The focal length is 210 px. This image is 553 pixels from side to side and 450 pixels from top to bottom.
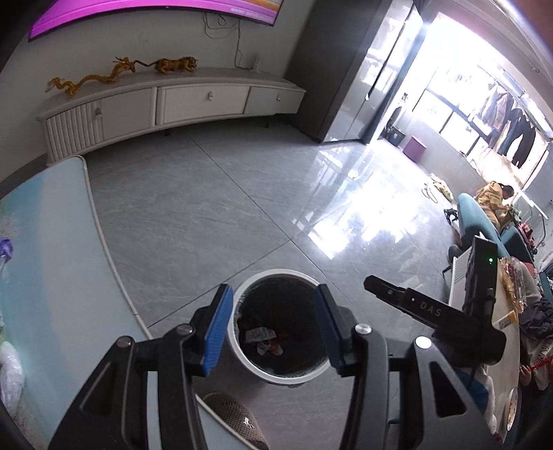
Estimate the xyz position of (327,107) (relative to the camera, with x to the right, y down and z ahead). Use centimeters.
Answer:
(42.8, -100.5, 144.7)

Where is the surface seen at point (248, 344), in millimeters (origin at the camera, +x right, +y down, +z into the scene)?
(-69, 306, 521)

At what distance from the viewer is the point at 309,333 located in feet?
1.632

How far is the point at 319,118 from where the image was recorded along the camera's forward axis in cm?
154.4

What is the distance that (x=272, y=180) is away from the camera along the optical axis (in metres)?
1.132

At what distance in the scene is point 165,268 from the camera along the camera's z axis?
25.40 inches

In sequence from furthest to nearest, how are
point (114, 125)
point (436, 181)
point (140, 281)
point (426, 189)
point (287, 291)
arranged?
point (436, 181), point (426, 189), point (114, 125), point (140, 281), point (287, 291)

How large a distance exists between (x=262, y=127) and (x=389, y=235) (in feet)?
4.023

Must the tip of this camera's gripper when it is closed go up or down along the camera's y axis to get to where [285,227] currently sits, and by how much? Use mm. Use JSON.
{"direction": "up", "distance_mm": 57}

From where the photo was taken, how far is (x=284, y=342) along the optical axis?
542mm

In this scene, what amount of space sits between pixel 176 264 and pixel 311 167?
3.494ft

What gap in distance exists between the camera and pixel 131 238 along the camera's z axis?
65.8 centimetres

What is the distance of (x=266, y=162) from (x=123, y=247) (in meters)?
0.910

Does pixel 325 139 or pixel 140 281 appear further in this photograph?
pixel 325 139

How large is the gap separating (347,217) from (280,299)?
795mm

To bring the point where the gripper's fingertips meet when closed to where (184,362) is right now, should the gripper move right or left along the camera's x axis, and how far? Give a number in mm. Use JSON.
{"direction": "left", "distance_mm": 32}

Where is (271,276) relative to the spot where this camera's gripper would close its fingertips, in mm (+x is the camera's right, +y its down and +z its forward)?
(-4, 60, 327)

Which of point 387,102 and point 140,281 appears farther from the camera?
point 387,102

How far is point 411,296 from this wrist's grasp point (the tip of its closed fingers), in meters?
0.128

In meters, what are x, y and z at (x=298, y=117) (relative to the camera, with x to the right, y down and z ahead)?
(0.216, -1.012, 1.670)

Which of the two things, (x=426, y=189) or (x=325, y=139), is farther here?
(x=426, y=189)

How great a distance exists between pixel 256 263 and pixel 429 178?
3.360 meters

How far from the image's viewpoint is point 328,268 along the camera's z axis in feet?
2.872

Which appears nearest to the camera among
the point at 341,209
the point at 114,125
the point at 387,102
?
the point at 114,125

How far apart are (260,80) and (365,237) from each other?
3.882 feet

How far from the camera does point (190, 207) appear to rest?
0.839m

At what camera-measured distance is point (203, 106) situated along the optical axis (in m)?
1.035
